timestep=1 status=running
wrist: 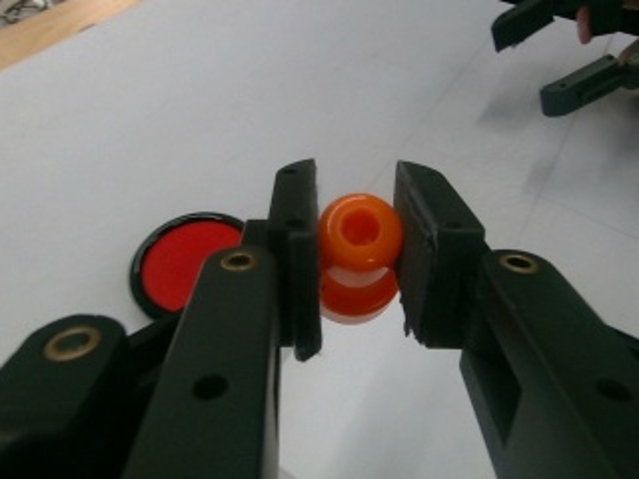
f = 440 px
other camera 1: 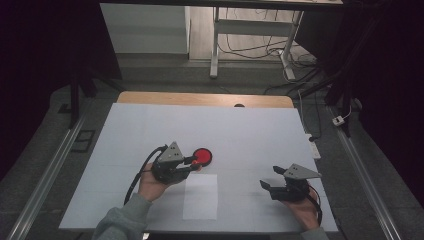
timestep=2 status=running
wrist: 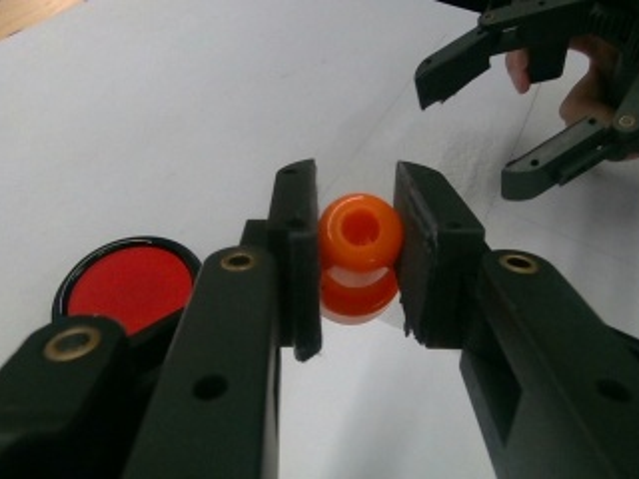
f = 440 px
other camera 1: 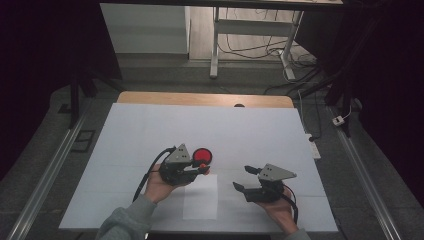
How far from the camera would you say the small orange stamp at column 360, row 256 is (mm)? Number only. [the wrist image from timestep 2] 99
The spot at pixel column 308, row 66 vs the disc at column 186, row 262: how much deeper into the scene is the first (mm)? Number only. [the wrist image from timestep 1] 129
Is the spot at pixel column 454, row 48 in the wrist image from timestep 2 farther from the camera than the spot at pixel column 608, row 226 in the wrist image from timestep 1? No
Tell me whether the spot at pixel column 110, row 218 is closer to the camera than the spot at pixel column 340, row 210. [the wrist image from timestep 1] No
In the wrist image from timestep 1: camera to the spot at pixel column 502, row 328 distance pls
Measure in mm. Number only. 69
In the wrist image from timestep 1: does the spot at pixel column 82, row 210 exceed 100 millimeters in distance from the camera Yes
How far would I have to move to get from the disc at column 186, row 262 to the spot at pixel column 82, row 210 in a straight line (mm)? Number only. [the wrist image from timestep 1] 83
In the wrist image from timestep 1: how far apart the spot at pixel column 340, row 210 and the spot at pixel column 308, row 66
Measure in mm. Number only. 279
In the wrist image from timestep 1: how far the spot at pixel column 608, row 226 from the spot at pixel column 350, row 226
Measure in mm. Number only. 225
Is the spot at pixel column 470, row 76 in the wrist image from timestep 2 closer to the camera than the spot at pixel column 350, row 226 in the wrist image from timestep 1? No
